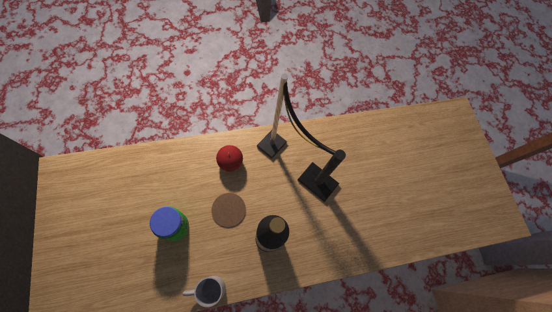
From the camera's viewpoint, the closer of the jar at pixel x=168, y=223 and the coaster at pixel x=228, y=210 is the jar.
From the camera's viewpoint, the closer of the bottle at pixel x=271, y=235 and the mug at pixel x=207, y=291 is the bottle.
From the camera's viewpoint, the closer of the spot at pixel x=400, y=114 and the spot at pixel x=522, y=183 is the spot at pixel x=400, y=114.
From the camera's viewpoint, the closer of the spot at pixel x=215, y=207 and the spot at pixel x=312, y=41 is the spot at pixel x=215, y=207.
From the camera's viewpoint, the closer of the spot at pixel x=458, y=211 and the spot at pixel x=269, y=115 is the spot at pixel x=458, y=211.
